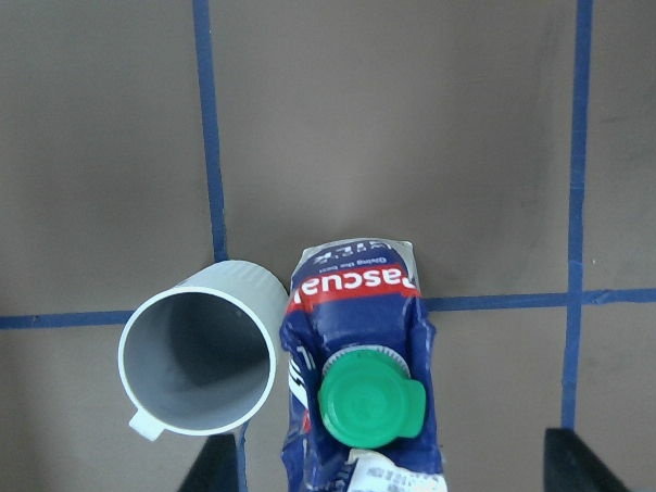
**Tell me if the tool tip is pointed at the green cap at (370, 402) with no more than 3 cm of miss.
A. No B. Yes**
B

